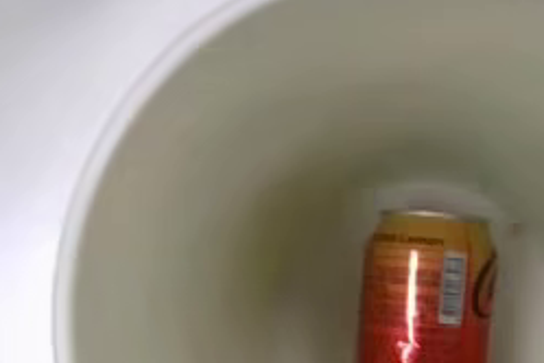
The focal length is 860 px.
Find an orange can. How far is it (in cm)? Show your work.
Location: (424, 340)
Opposite edges: (360, 334), (488, 345)
Size in pixels = √((488 − 360)² + (345 − 334)²) = 128 px
Actual size ≈ 6.0 cm
Depth = focal length × actual size / size in pixels = 860 × 6.0 / 128 = 40.3 cm
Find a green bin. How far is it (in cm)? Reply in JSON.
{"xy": [175, 217], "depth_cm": 31.4}
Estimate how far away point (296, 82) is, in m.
0.307
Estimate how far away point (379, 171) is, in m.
0.453
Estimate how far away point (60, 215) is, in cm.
50.2
